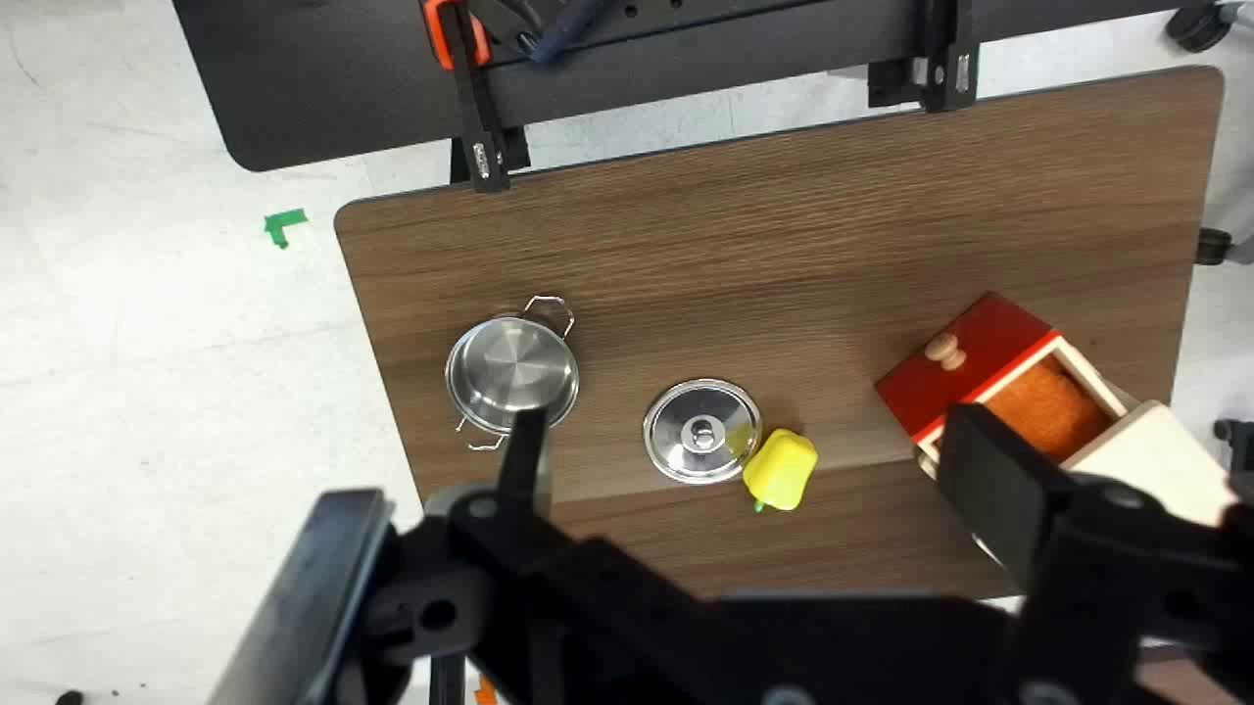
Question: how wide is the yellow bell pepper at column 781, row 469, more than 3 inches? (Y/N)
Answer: N

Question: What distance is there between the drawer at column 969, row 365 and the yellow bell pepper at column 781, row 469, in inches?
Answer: I get 6.4 inches.

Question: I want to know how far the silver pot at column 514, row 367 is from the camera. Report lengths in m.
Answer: It's 0.571 meters away.

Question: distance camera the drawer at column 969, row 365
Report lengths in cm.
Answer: 51.8 centimeters or so.

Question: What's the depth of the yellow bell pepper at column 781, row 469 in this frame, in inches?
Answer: Looks like 22.9 inches.

